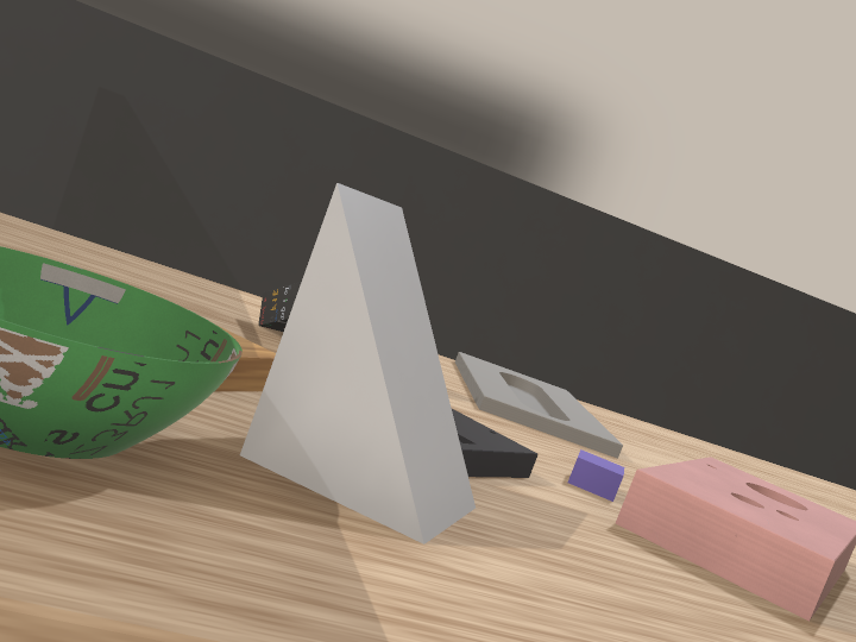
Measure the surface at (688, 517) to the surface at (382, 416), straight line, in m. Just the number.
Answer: 0.216
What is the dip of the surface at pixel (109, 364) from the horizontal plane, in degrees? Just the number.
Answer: 80
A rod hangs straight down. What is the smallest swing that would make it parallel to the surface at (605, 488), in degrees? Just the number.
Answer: 0
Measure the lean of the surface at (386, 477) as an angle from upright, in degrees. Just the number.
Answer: 0
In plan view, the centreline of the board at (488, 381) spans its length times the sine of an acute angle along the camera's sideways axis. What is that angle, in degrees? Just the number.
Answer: 6
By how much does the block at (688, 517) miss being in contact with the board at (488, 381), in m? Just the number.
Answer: 0.072
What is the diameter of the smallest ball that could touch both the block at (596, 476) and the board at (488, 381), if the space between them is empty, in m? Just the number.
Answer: 0.118
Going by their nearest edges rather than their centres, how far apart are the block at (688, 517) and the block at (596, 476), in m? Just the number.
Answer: 0.019
